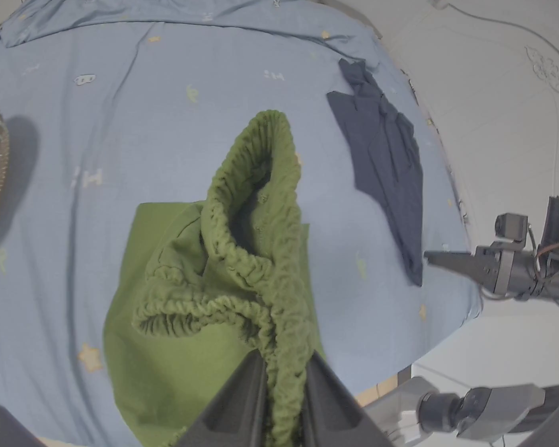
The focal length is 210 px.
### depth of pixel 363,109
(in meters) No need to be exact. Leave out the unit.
0.50

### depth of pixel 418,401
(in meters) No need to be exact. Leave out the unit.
0.27

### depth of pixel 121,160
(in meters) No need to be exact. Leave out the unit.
0.26

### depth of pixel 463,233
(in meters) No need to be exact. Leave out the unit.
0.57

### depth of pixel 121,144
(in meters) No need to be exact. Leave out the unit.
0.27

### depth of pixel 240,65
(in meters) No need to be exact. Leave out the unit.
0.41

